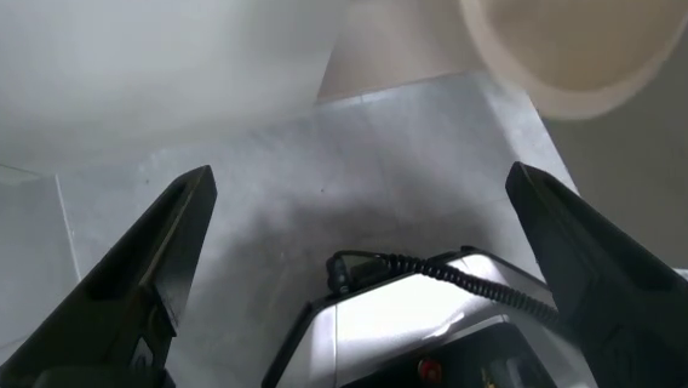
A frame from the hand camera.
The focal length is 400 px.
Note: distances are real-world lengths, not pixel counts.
Q1. How distant is the spot at x=645, y=227 from the spot at x=355, y=341?
A1. Roughly 0.447 m.

Q2. Quick one: the spot at x=677, y=141 or the spot at x=645, y=227, which is farther out from the camera?
A2. The spot at x=645, y=227 is further.

Q3. Which sits further from the lens, the spot at x=13, y=211 or the spot at x=18, y=140?
A3. Farther: the spot at x=13, y=211

Q4. The spot at x=10, y=0 is how far from the camera?
A4. Depth: 0.201 m.

